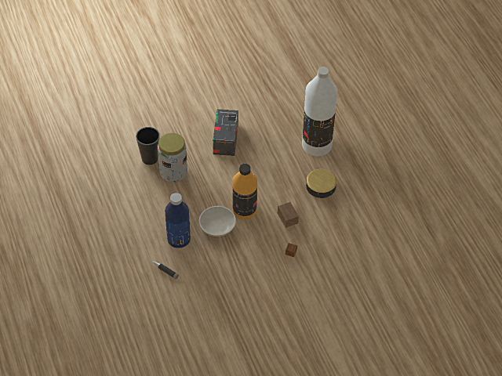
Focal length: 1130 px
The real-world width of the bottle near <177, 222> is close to 0.06 metres.
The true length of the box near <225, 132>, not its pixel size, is 0.13 metres.
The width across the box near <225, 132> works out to 0.07 metres.
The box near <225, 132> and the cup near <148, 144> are 0.23 metres apart.
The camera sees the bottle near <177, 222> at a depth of 2.98 metres.
